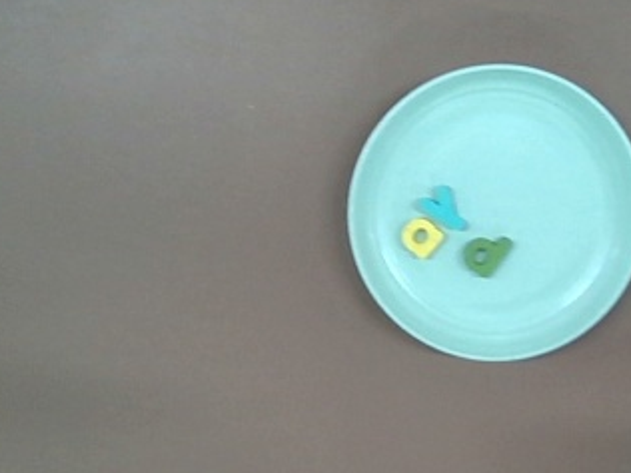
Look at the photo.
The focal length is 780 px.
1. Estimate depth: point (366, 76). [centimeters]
Roughly 53.9 centimeters.
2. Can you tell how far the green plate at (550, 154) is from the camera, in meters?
Roughly 0.517 meters.
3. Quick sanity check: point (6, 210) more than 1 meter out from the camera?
Nope.
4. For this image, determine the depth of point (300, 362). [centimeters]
Roughly 57.5 centimeters.
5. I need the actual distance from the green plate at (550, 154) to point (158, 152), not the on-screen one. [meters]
Roughly 0.273 meters.
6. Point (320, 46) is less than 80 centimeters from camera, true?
Yep.
